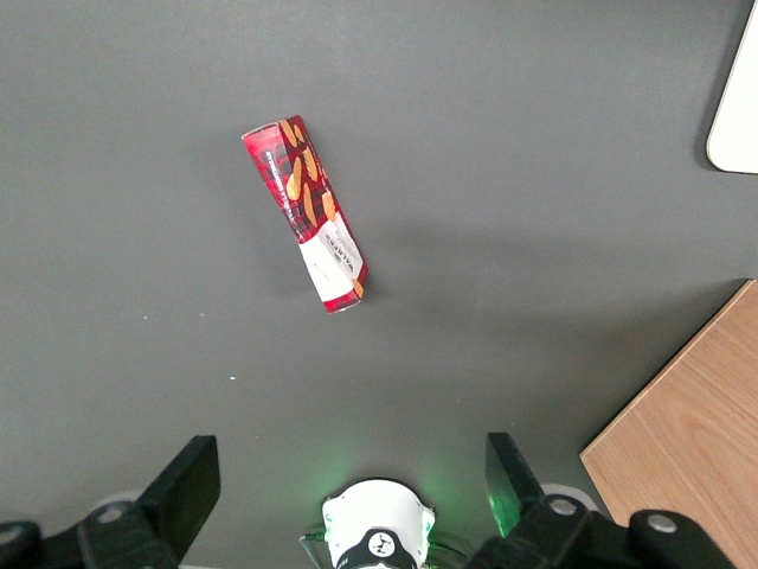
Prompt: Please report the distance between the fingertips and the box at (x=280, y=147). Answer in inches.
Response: 14.5 inches

